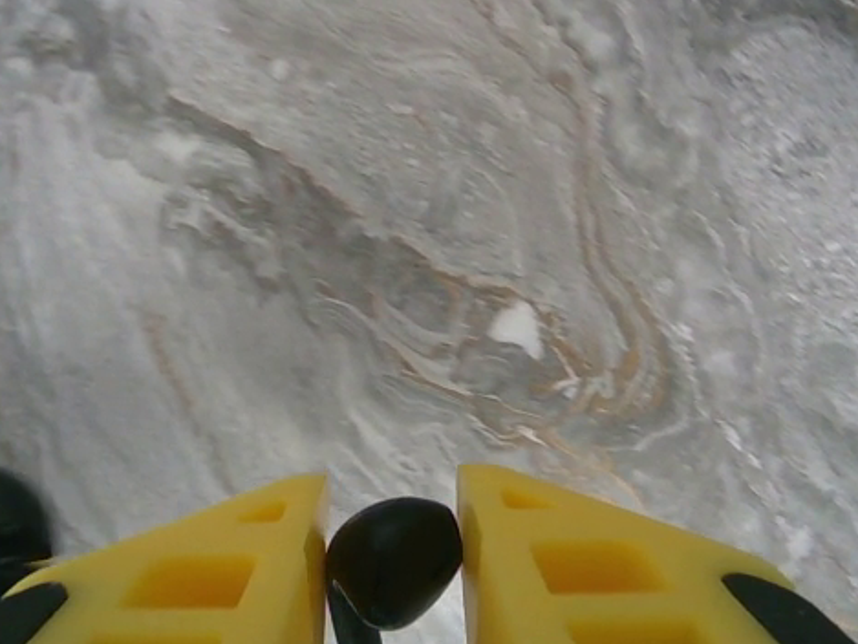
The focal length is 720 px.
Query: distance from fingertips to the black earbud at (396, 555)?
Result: 0.9cm
